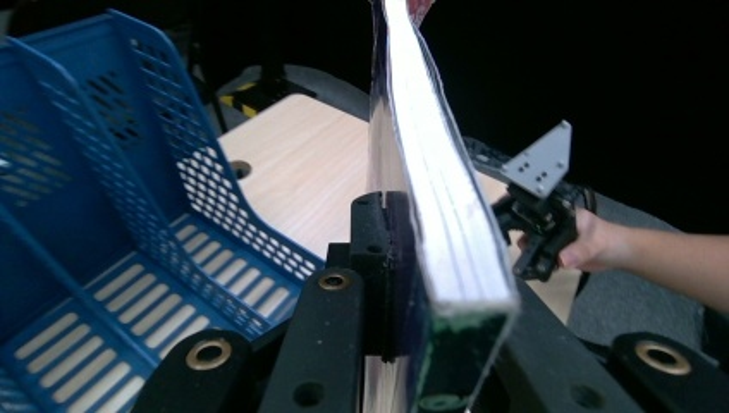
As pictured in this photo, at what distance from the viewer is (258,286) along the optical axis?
0.457m

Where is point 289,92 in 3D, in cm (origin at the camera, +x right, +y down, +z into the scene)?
(-38.0, -58.2, 188.9)

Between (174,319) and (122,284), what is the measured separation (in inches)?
3.40

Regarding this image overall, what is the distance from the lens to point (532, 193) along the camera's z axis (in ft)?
1.173

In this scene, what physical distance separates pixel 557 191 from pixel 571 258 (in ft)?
0.262

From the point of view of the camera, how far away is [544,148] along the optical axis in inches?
14.51

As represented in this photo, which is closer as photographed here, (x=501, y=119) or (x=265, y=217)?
(x=265, y=217)

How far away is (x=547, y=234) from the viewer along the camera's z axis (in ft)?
1.220

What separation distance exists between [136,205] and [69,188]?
7.6 centimetres

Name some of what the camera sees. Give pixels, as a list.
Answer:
- magazine [439,214]

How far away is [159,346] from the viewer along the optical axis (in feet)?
1.313

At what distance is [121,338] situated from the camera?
402 mm

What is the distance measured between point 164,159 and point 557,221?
1.475 feet

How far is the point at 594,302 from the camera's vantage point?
3.972ft

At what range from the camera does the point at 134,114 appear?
1.299ft

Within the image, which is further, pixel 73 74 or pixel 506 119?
pixel 506 119

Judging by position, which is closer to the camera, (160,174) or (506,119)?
(160,174)

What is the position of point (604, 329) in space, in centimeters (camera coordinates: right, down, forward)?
(74.2, 37.9, 114.6)
